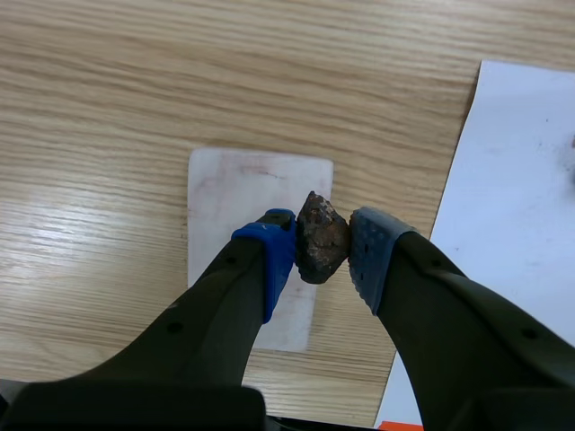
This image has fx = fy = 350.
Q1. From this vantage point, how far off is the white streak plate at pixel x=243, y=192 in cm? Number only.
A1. 15.2

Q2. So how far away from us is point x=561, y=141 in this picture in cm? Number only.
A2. 15.2

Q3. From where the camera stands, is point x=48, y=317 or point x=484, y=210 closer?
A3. point x=484, y=210

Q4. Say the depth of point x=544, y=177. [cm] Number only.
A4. 15.8

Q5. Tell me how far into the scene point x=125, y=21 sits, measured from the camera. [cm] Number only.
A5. 14.4

